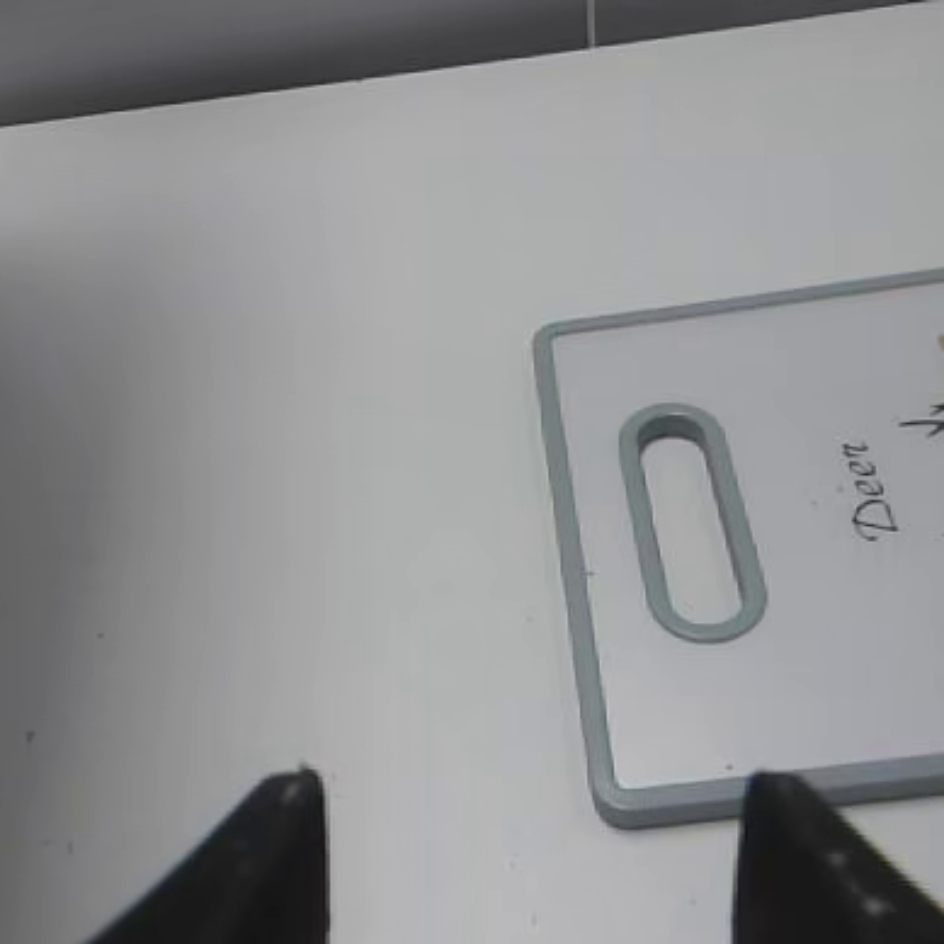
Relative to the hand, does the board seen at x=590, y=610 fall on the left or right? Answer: right
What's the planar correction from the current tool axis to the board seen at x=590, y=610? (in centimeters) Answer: 2.3 right, 9.1 down
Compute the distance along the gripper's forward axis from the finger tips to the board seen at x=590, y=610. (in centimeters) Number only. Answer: 27.2
